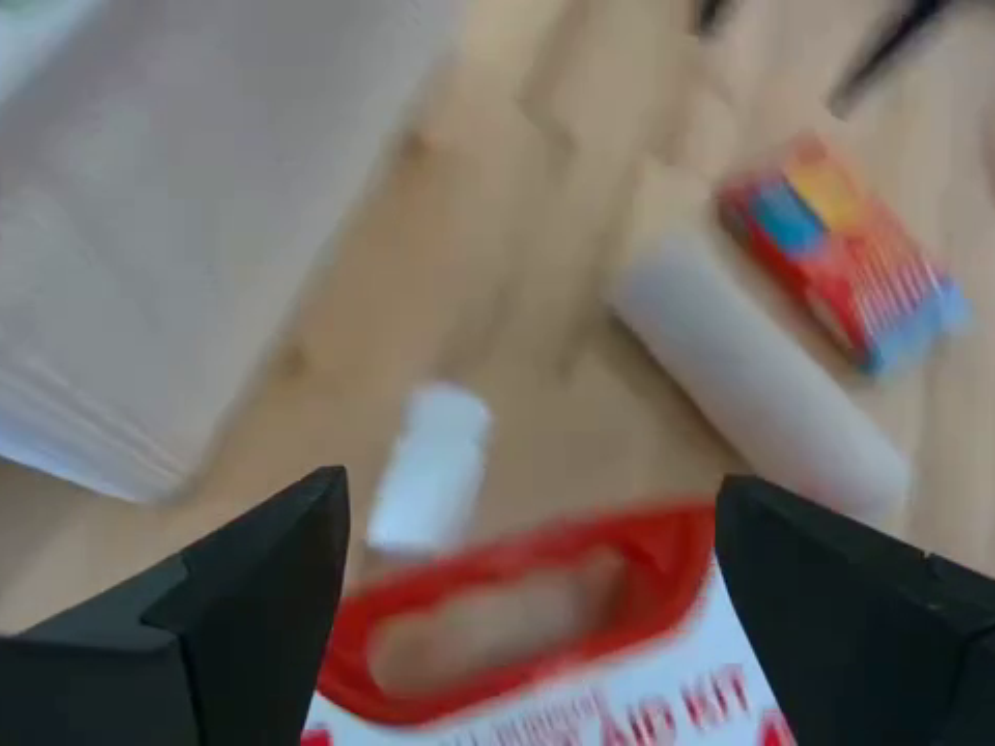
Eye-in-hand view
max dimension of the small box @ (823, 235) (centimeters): 13.1
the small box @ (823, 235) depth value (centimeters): 36.5
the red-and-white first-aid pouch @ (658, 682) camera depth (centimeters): 23.2
